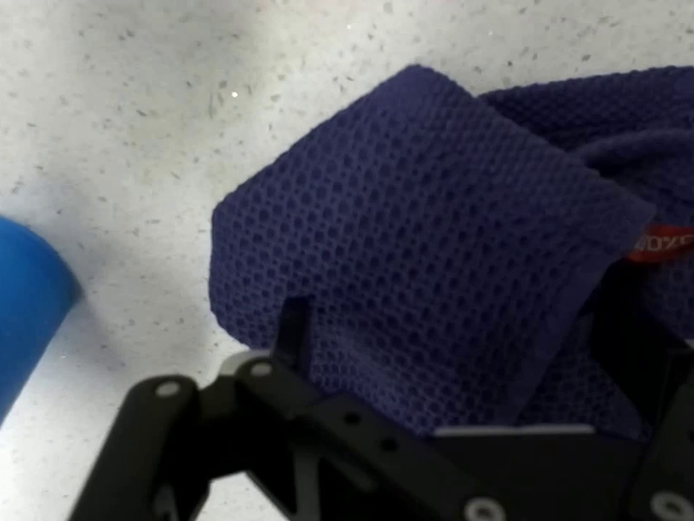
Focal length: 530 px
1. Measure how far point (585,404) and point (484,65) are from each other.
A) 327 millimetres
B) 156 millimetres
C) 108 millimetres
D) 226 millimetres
C
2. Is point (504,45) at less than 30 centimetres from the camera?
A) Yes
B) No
A
